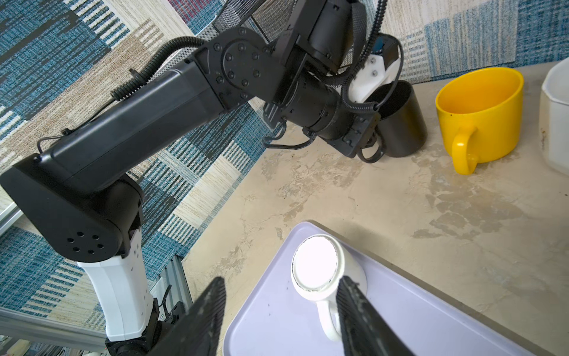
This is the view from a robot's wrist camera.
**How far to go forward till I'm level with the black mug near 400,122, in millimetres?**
Looks like 256 mm.

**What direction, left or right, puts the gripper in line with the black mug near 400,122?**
My answer: right.

